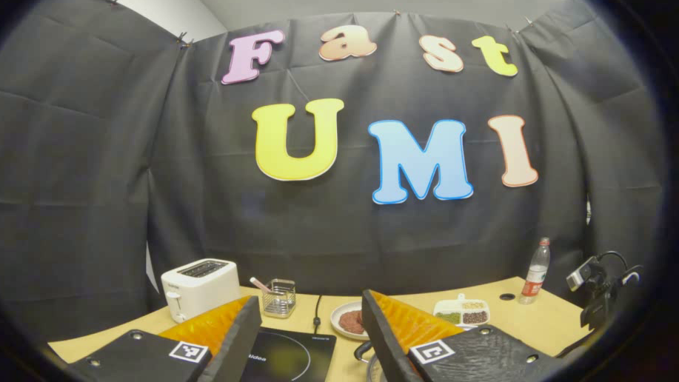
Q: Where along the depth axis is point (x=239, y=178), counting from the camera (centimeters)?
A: about 83.7cm
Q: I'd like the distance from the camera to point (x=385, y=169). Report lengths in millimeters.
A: about 816mm
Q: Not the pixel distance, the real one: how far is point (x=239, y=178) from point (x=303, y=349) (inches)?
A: about 27.6in
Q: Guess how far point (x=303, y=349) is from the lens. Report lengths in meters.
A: about 0.370m
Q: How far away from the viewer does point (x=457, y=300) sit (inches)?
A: about 23.9in
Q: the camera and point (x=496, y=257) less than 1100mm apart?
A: yes
